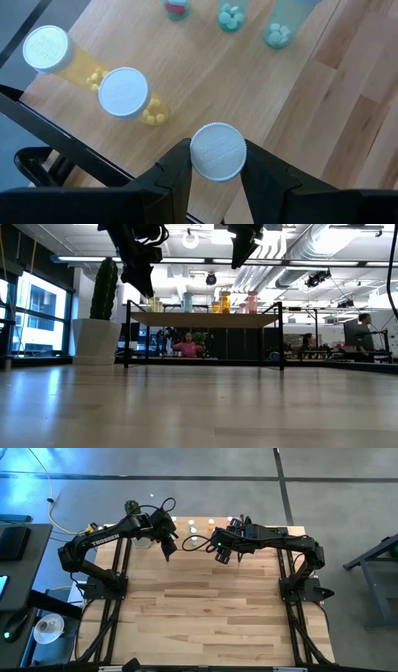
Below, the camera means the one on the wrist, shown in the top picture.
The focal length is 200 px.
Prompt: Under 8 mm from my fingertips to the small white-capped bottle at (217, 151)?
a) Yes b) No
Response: b) No

